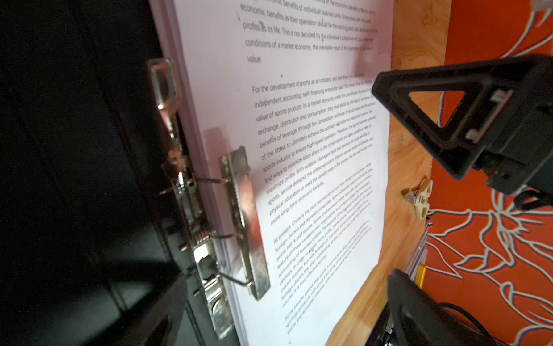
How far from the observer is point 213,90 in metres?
0.090

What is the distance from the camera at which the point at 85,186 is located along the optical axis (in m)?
0.070

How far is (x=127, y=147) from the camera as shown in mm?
75

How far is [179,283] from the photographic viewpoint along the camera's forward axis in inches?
3.69

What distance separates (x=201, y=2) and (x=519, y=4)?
603 millimetres

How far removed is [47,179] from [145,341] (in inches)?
2.27

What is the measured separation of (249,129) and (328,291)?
172mm

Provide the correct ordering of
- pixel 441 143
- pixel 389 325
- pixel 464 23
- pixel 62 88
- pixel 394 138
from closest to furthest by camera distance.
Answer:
pixel 62 88
pixel 441 143
pixel 394 138
pixel 389 325
pixel 464 23

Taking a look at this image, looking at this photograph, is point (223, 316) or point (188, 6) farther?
point (223, 316)

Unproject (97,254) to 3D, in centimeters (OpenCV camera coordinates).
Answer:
(-6.2, 2.6, 7.6)

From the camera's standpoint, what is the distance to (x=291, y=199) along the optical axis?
14.3 centimetres

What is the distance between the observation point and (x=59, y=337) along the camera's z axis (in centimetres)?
7.4

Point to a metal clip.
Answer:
[244,221]

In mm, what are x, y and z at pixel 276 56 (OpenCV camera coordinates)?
(0, -60, 111)

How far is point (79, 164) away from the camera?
68 mm

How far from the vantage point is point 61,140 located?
0.211 feet

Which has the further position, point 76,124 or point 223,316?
point 223,316

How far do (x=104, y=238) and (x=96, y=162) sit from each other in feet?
0.082
